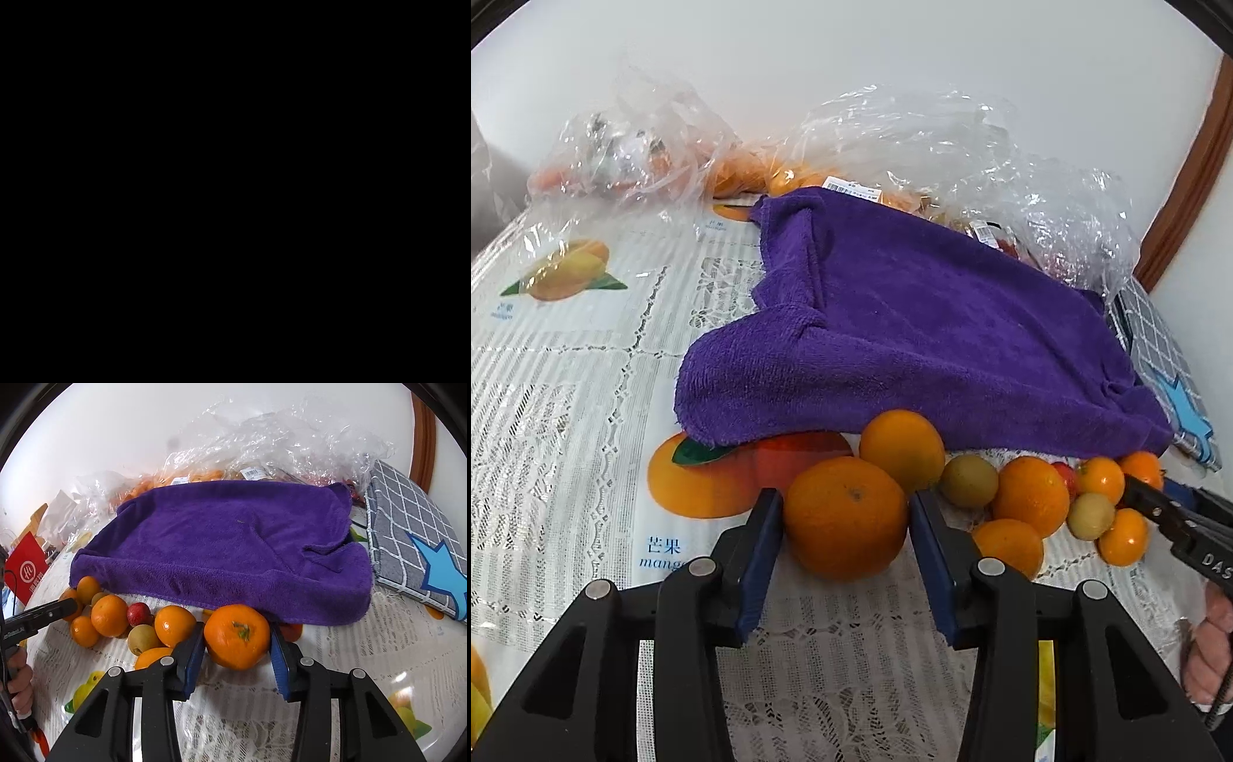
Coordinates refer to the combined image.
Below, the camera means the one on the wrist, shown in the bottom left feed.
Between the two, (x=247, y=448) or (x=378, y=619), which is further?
(x=247, y=448)

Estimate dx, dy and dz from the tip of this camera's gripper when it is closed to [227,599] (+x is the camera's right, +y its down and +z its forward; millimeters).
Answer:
(-8, -23, 5)

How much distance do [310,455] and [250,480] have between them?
0.435ft

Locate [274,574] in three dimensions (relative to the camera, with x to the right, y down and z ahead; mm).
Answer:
(25, -4, 115)

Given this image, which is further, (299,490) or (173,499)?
(173,499)

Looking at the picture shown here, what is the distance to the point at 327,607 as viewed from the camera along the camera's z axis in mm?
112

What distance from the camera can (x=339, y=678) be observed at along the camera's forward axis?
0.064 metres

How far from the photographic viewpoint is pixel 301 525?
0.213 metres

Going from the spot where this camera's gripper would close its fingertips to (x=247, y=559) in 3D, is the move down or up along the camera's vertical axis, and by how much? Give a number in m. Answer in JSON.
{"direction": "up", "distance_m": 0.059}

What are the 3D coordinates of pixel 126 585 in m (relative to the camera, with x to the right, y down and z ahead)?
(-0.115, 0.004, 0.162)

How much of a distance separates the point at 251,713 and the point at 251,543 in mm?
162

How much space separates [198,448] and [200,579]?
36.5 cm

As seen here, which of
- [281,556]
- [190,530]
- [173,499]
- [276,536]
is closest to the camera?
[281,556]

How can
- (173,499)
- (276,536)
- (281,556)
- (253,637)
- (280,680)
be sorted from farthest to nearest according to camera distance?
(173,499) > (276,536) > (281,556) > (253,637) > (280,680)

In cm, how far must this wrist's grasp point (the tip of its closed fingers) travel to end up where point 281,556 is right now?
8.7

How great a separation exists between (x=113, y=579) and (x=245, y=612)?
15.3 cm

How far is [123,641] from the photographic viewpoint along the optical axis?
13.4 centimetres

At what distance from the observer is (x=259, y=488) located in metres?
0.254

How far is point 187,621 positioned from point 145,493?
29.3 centimetres

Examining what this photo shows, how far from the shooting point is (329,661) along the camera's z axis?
109 mm

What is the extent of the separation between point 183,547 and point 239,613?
0.132 meters

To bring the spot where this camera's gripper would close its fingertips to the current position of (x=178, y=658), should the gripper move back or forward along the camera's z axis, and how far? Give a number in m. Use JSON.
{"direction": "back", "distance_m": 0.051}

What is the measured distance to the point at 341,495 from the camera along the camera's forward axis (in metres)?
0.216

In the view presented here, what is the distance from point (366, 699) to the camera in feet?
0.158

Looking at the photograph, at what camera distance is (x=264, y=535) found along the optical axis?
203mm

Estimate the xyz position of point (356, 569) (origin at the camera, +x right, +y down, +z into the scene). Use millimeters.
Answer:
(99, -10, 124)
